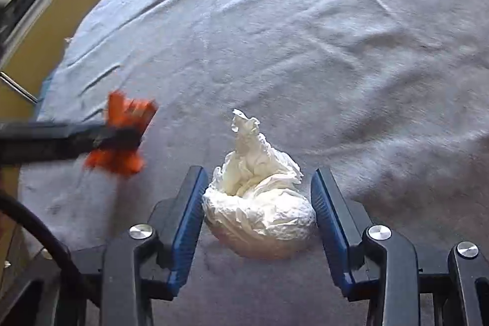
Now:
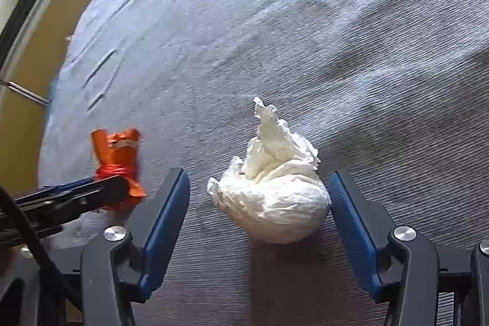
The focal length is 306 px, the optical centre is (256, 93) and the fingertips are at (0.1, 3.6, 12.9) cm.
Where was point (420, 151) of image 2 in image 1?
[428, 219]
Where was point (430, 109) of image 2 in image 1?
[442, 183]
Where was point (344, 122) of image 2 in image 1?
[363, 185]
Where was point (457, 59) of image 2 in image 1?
[470, 140]
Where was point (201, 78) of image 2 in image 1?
[216, 116]
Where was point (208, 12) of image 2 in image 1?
[228, 49]
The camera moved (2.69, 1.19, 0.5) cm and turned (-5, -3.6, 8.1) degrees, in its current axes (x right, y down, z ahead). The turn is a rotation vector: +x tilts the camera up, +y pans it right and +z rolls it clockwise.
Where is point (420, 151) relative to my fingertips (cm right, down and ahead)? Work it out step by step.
In image 1: (428, 219)
Lens distortion: too large to triangulate
Estimated depth ≈ 11.2 cm
Right of the camera ≈ 6.8 cm
Down from the camera ≈ 2.4 cm
From the fingertips = (right, down, depth) − fingertips = (6.8, 2.4, 11.2) − (0.1, 3.6, 12.9) = (6.7, -1.2, -1.7) cm
Would the fingertips close on that exact spot? no
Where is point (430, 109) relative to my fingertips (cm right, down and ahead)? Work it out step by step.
In image 1: (442, 183)
Lens distortion: too large to triangulate
Estimated depth ≈ 11.5 cm
Right of the camera ≈ 7.4 cm
Down from the camera ≈ 0.7 cm
From the fingertips = (right, down, depth) − fingertips = (7.4, 0.7, 11.5) − (0.1, 3.6, 12.9) = (7.3, -2.9, -1.4) cm
Would the fingertips close on that exact spot? no
